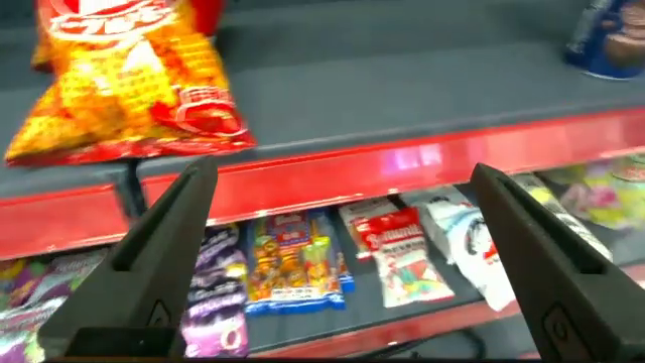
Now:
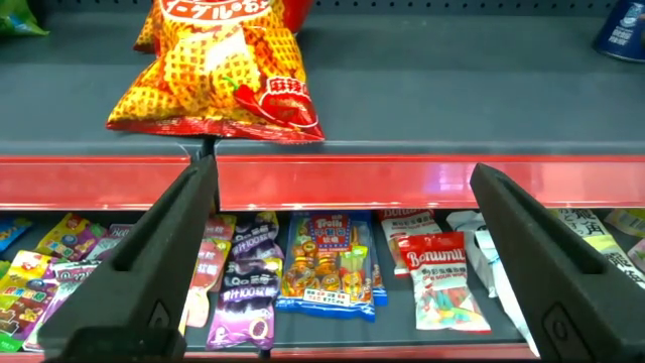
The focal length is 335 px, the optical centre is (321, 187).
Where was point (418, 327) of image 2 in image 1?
[387, 305]
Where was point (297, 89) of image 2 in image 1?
[219, 97]
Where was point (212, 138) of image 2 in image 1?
[134, 160]
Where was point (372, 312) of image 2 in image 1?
[341, 299]
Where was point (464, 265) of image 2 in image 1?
[421, 239]
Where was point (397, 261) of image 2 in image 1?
[359, 245]
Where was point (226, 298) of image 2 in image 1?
[193, 314]
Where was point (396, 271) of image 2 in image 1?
[359, 255]
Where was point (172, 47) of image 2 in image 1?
[65, 70]
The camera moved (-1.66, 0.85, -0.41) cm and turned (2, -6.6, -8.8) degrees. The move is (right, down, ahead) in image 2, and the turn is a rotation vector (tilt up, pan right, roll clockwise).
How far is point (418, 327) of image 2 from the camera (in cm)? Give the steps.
Match in image 1: (387, 305)
Lens distortion: small
Corrected for the turn = (387, 305) rotated by (-2, 6.6, 8.8) degrees = (408, 334)
Parallax in x = 408 - 418 = -10 px
Pixels from centre = 408 - 321 = 87 px
Depth = (focal length · move right - pixels from centre · move ahead) / parallax = (335 · (-1.66) - 87 · (-0.41)) / (-10) = (-556.1 - (-35.67)) / (-10) = -520.43 / (-10) = 52.0 cm
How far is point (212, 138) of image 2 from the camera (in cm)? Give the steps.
Match in image 1: (134, 160)
Lens distortion: small
Corrected for the turn = (134, 160) rotated by (-2, 6.6, 8.8) degrees = (187, 149)
Parallax in x = 187 - 212 = -25 px
Pixels from centre = 187 - 321 = -134 px
Depth = (focal length · move right - pixels from centre · move ahead) / parallax = (335 · (-1.66) - (-134) · (-0.41)) / (-25) = (-556.1 - 54.94) / (-25) = -611.04 / (-25) = 24.4 cm
